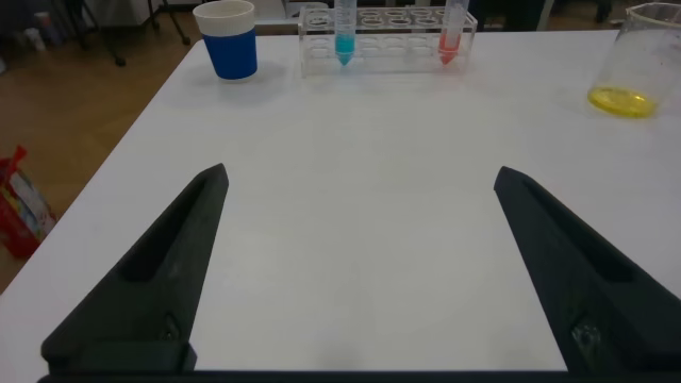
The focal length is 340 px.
How far away from the viewer does the spot at (70, 260) sit in millimeters? Leave out the unit. -> 272
What's the depth of the spot at (331, 105) in this frame in millimeters? Leave out the unit. -> 435
Given the spot at (643, 59) and the spot at (25, 247), return the one closer to the camera. -> spot at (643, 59)
between the spot at (396, 179) and the spot at (320, 114) which is further from camera -> spot at (320, 114)
